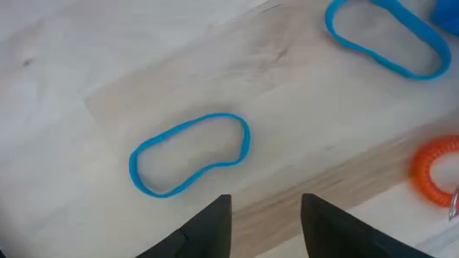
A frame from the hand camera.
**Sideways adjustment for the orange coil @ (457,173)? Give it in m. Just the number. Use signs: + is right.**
+0.124

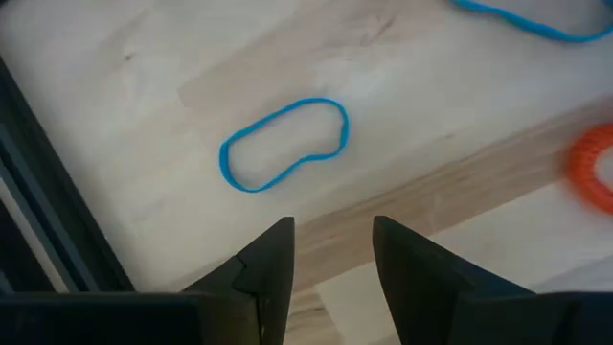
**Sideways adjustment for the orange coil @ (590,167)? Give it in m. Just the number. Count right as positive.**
+0.117

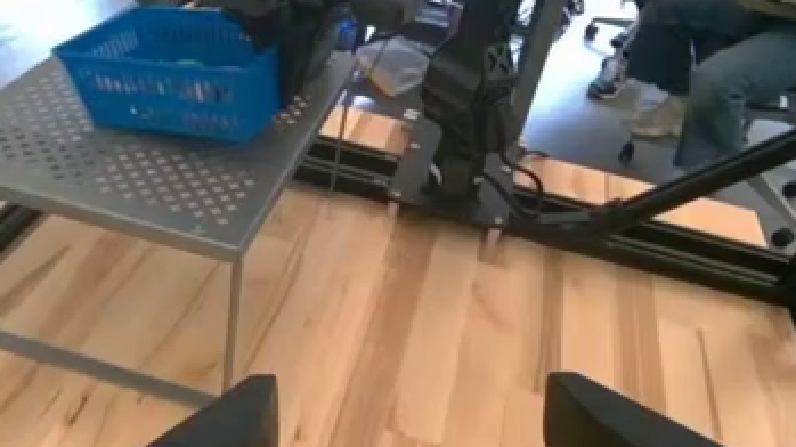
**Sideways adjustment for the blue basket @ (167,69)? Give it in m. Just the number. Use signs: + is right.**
-0.134

